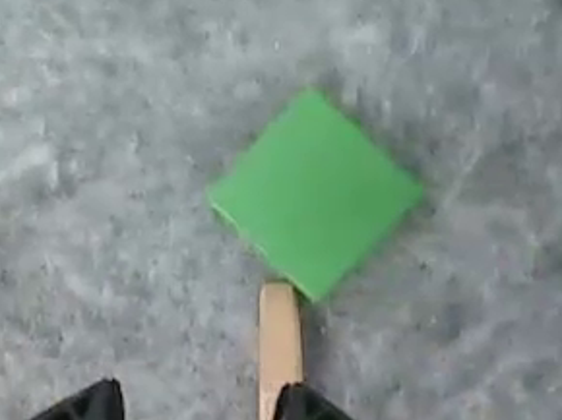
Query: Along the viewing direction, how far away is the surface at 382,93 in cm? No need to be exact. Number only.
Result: 21
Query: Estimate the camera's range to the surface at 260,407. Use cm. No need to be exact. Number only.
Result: 20
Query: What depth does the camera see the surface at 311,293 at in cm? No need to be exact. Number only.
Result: 20
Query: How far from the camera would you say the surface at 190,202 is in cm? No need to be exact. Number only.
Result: 21
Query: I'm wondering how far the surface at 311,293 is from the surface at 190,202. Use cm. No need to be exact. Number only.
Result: 4
